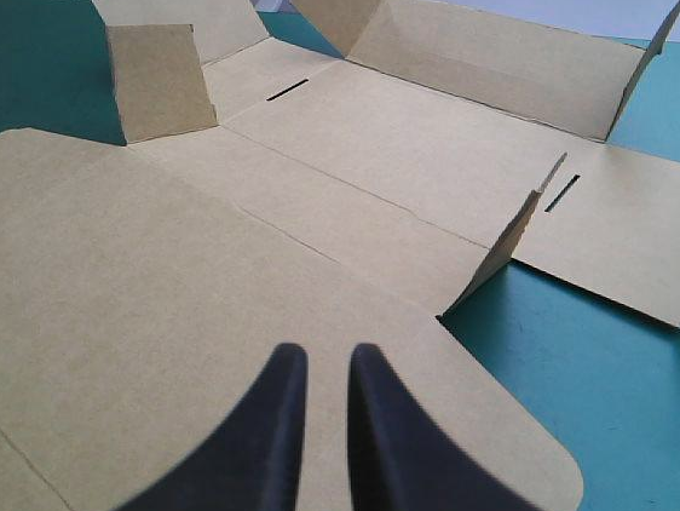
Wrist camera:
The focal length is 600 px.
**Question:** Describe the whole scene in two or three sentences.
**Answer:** A large piece of brown cardboard lies unfolded on a teal surface, with several of its flaps standing up or tilted. It has crease lines and a couple of narrow dark slots. Two dark, blurry gripper fingers reach in from the bottom edge.

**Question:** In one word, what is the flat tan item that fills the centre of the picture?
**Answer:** Cardboard

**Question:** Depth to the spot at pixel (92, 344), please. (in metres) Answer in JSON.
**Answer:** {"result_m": 0.332}

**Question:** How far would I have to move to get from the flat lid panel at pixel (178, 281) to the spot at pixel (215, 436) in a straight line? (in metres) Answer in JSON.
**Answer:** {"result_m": 0.300}

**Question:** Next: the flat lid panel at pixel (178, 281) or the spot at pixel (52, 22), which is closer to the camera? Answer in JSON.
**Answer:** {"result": "flat lid panel at pixel (178, 281)"}

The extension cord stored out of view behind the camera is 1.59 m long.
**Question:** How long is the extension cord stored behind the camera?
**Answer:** The extension cord is 1.59 m long.

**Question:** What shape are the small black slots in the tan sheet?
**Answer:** Long, thin rectangles

